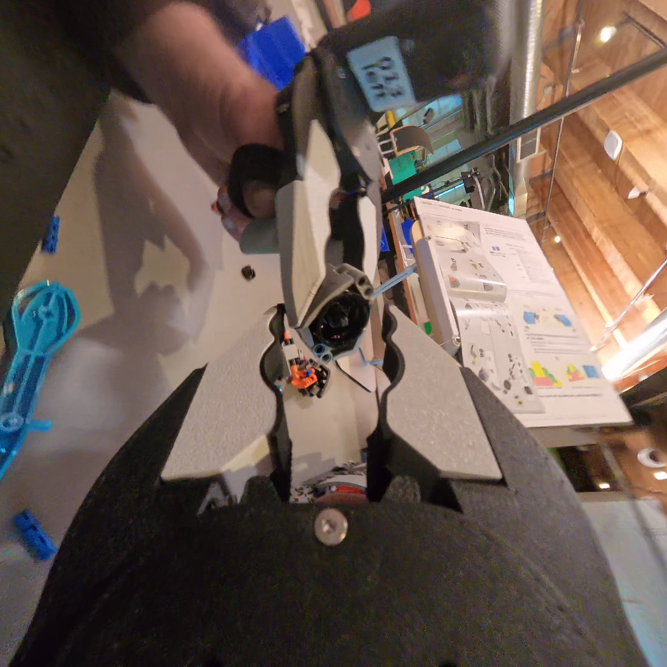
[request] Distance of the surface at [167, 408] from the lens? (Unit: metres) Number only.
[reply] 0.08
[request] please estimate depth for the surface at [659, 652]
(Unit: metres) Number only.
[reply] 4.29
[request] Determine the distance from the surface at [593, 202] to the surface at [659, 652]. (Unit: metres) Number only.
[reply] 6.97
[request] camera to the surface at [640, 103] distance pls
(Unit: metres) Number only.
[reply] 3.28
